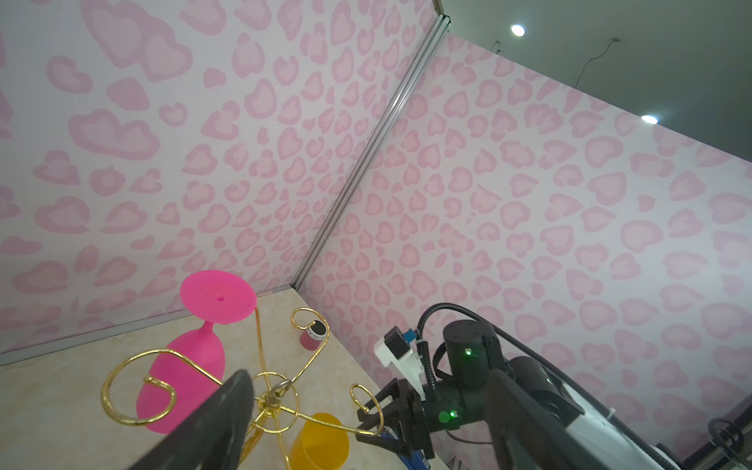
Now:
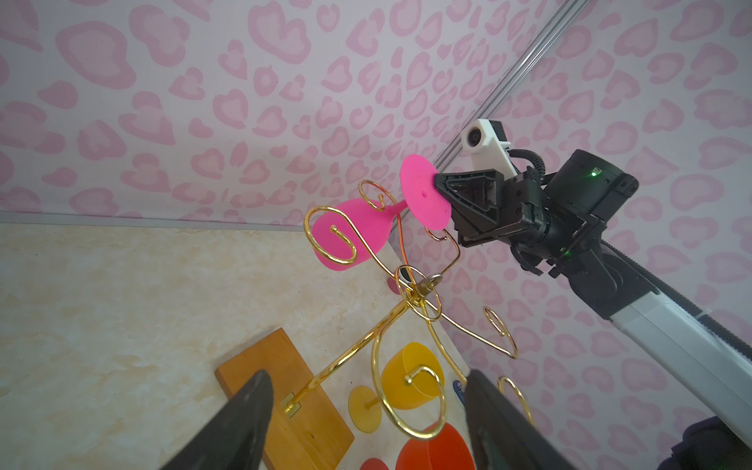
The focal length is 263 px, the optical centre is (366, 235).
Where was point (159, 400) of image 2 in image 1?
out of view
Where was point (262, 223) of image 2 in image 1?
[138, 320]
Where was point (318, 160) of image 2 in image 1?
[197, 240]
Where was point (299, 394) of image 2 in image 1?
out of view
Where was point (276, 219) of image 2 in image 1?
[157, 310]
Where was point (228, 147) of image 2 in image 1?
[70, 255]
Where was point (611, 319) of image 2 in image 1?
moved
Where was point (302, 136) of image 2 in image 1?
[171, 222]
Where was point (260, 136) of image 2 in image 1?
[113, 234]
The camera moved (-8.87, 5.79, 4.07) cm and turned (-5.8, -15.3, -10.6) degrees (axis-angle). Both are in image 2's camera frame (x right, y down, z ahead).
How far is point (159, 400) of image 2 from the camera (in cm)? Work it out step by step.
Match in image 1: out of view, so can't triangulate
Depth by eye ≈ 33.8 cm
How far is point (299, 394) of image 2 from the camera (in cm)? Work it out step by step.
Match in image 1: out of view, so can't triangulate
Depth by eye ≈ 38.2 cm
